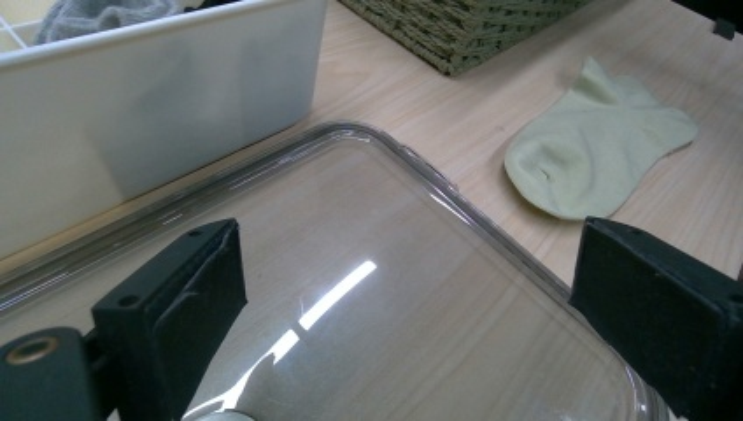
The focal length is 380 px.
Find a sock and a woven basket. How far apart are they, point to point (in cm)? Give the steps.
Sock: at (580, 153), depth ≈ 23.7 cm
Woven basket: at (454, 30), depth ≈ 24.5 cm
Gap in the image plane ≈ 11.2 cm
Depth gap = 24.5 - 23.7 = 0.8 cm
Total distance = √(gap in the image plane² + depth gap²) = √(11.2² + 0.8²) = 11.2 cm
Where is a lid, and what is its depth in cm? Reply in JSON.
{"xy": [405, 321], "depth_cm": 15.6}
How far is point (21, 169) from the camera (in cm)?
12.0
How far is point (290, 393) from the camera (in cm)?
13.3
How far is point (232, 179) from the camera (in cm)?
18.0
